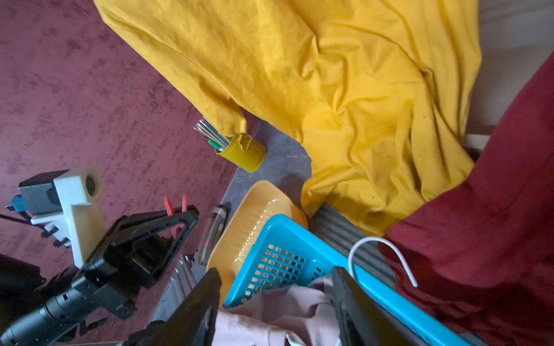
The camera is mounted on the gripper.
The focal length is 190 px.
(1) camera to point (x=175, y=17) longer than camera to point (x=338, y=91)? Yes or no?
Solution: No
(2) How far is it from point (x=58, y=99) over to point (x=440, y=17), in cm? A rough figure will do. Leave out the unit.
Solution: 72
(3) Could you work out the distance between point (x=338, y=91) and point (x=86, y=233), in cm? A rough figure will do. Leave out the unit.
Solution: 38
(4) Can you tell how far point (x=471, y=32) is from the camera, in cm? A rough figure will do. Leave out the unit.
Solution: 19
